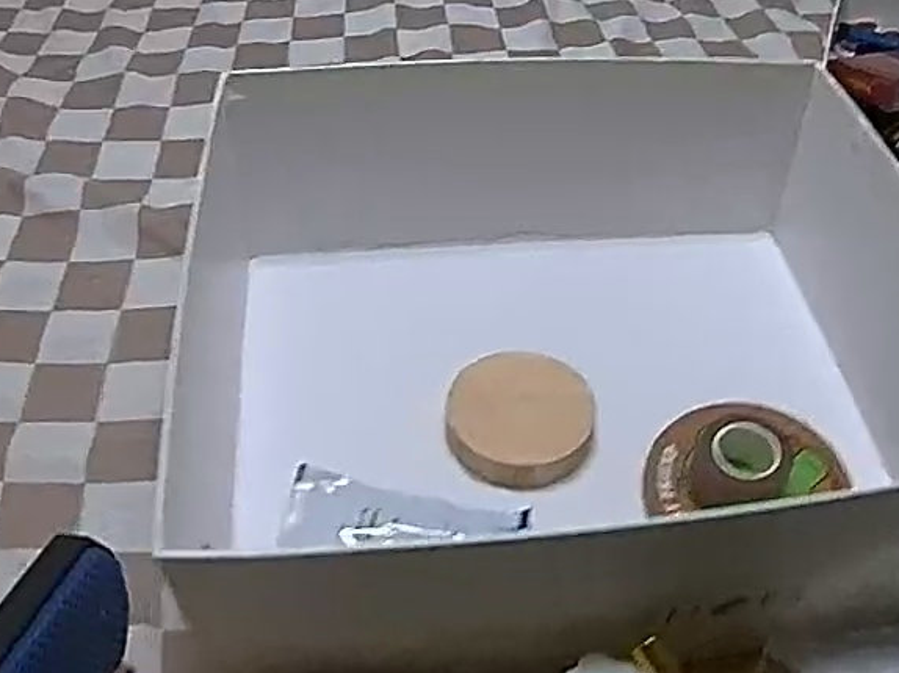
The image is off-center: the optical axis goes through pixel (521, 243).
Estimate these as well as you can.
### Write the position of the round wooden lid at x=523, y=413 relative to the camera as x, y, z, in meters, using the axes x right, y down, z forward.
[0.002, 0.063, 0.422]

